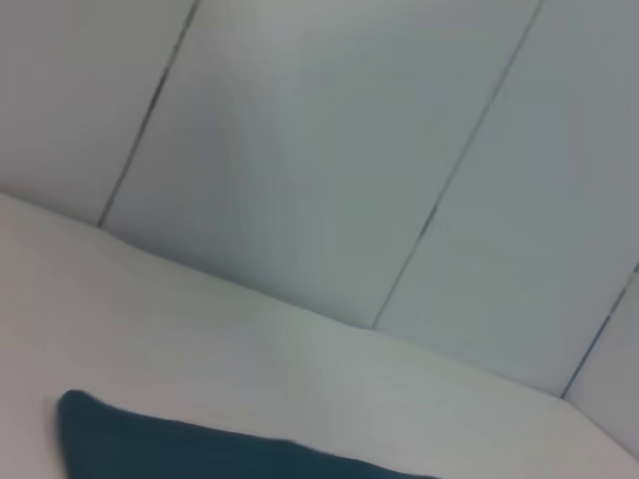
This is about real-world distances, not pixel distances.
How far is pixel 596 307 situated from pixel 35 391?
900mm

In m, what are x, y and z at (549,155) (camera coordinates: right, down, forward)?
(0.323, -0.118, 1.008)

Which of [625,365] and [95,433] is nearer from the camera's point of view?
[95,433]

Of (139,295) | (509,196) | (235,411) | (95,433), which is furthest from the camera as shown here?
(509,196)

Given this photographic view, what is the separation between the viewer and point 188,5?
808 millimetres

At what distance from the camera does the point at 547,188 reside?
1025mm

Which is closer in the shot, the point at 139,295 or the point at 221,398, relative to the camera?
the point at 221,398

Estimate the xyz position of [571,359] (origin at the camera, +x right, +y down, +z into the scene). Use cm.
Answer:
(40.1, 19.2, 114.3)

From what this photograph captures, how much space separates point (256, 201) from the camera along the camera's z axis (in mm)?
904

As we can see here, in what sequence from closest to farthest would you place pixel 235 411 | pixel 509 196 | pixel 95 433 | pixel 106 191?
1. pixel 95 433
2. pixel 235 411
3. pixel 106 191
4. pixel 509 196

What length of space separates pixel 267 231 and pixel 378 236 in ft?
0.512

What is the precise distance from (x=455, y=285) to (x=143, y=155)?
474 mm

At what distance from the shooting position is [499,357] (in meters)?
1.098

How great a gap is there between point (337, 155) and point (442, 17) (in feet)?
0.706

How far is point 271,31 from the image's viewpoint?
2.766 ft

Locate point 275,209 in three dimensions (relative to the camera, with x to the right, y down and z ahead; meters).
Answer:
(-0.056, -0.038, 0.915)

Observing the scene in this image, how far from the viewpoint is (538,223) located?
1.040m

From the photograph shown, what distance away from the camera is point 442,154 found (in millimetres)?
958

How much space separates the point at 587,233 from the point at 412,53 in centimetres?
40.0

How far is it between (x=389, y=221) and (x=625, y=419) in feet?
1.543

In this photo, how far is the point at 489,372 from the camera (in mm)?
1098

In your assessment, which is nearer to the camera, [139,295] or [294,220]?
[139,295]

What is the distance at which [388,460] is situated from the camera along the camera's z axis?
620 mm
